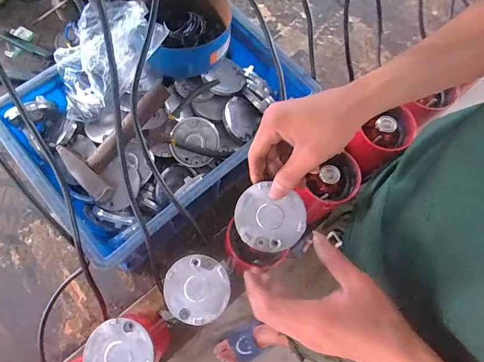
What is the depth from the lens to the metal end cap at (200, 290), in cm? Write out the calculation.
Edges: (196, 254), (196, 326)
Real size parallel to the image plane: about 8.4 cm
Size in pixels = 326 - 254 = 72 px
Focal length: about 340 px
Depth = focal length * real size / size in pixels = 340 * 8.4 / 72 = 39.7 cm
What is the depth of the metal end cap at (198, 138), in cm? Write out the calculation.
Edges: (195, 116), (195, 168)
Real size parallel to the image plane: about 7.9 cm
Size in pixels = 168 - 116 = 52 px
Depth = focal length * real size / size in pixels = 340 * 7.9 / 52 = 51.7 cm
